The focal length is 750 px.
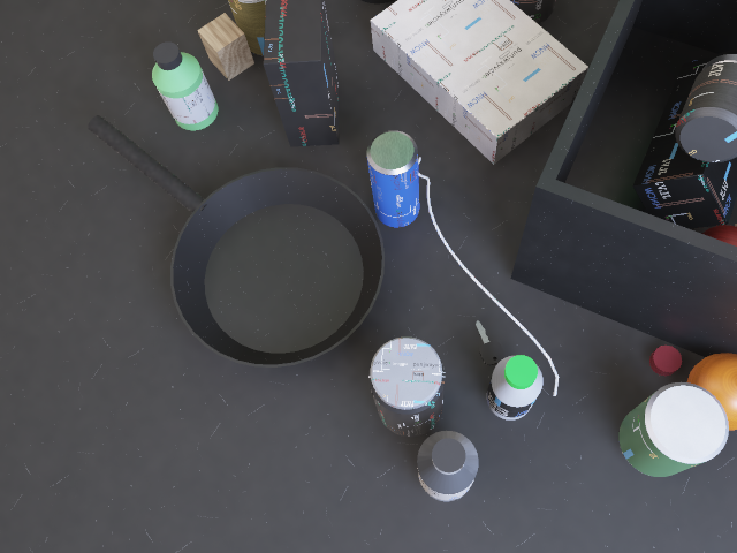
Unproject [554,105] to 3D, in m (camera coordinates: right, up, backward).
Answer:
(0.223, 0.205, -0.895)

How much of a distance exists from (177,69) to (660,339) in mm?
623

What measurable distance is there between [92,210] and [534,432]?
587 millimetres

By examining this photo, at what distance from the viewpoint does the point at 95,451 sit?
816 millimetres

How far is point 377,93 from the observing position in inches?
37.67

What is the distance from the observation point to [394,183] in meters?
0.781

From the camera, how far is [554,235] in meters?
0.711

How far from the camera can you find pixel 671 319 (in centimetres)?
75.7

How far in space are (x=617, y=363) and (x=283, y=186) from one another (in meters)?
0.429

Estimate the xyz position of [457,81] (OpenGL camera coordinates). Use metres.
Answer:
(0.106, 0.231, -0.884)

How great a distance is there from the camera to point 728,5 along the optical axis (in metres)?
0.866

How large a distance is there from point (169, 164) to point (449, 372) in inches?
17.15

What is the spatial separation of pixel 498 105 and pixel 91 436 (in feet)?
1.929

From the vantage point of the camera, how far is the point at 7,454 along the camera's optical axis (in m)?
0.822

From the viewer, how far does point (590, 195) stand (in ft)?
2.101

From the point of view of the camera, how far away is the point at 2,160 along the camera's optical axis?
0.963 meters

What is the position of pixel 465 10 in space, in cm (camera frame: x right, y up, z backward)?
(12.0, 32.7, -92.0)

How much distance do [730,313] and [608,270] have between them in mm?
116
